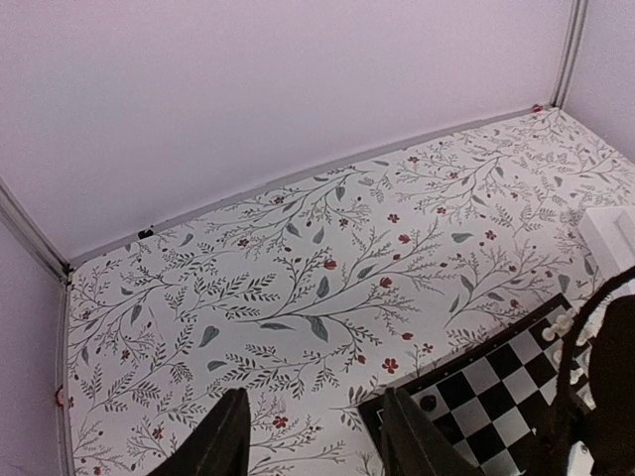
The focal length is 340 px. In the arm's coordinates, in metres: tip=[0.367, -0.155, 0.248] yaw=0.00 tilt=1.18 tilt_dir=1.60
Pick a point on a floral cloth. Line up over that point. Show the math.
Floral cloth: pixel (314, 292)
Going straight down, the gripper lands at: (337, 458)
Error right in the image ≈ -0.022 m
Error up in the image ≈ 0.194 m
Image right, in the arm's axes = (cos(yaw), sin(yaw)) = (cos(0.00), sin(0.00)) = (1.000, 0.000)
Image up, in the arm's axes = (-sin(yaw), cos(yaw)) = (0.000, 1.000)
Move = error right × image right + error up × image up = -0.022 × (1.000, 0.000) + 0.194 × (0.000, 1.000) = (-0.022, 0.194) m
Goal = tip + move = (0.367, -0.155) + (-0.022, 0.194) = (0.345, 0.039) m
Length of the move = √((-0.022)² + 0.194²) = 0.195 m
Lined up before the move (within 0.02 m)? 0.195 ≥ 0.02, so no
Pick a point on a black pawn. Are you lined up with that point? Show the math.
Black pawn: pixel (429, 402)
Going straight down, the gripper lands at: (337, 458)
Error right in the image ≈ 0.090 m
Error up in the image ≈ 0.046 m
Image right, in the arm's axes = (cos(yaw), sin(yaw)) = (cos(0.00), sin(0.00)) = (1.000, 0.000)
Image up, in the arm's axes = (-sin(yaw), cos(yaw)) = (0.000, 1.000)
Move = error right × image right + error up × image up = 0.090 × (1.000, 0.000) + 0.046 × (0.000, 1.000) = (0.090, 0.046) m
Goal = tip + move = (0.367, -0.155) + (0.090, 0.046) = (0.457, -0.109) m
Length of the move = √(0.090² + 0.046²) = 0.101 m
Lined up (within 0.02 m)? 0.101 ≥ 0.02, so no
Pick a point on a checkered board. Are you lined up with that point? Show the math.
Checkered board: pixel (494, 392)
Going straight down, the gripper lands at: (337, 458)
Error right in the image ≈ 0.160 m
Error up in the image ≈ 0.046 m
Image right, in the arm's axes = (cos(yaw), sin(yaw)) = (cos(0.00), sin(0.00)) = (1.000, 0.000)
Image up, in the arm's axes = (-sin(yaw), cos(yaw)) = (0.000, 1.000)
Move = error right × image right + error up × image up = 0.160 × (1.000, 0.000) + 0.046 × (0.000, 1.000) = (0.160, 0.046) m
Goal = tip + move = (0.367, -0.155) + (0.160, 0.046) = (0.527, -0.109) m
Length of the move = √(0.160² + 0.046²) = 0.166 m
Lined up (within 0.02 m)? 0.166 ≥ 0.02, so no
